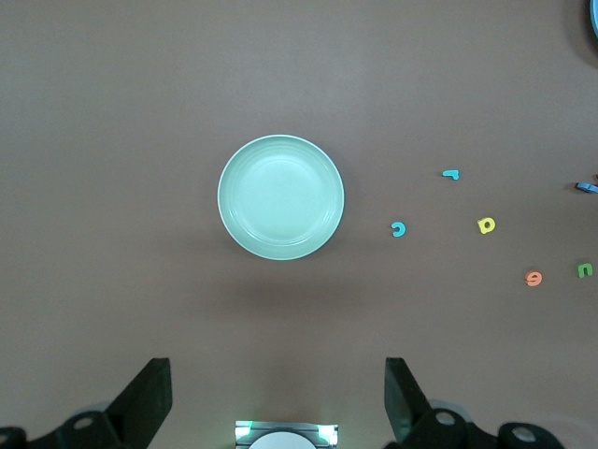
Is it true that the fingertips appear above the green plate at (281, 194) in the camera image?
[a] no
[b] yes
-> a
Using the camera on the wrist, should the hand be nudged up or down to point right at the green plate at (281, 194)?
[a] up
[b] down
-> a
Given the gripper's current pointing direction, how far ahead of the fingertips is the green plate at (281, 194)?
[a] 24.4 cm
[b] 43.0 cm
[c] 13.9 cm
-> b
